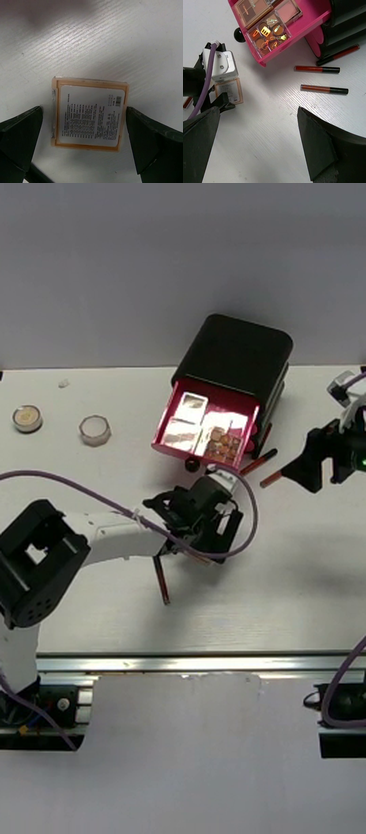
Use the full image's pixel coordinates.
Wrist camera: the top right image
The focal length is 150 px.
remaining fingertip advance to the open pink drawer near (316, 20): 0.147 metres.
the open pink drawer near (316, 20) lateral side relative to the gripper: Right.
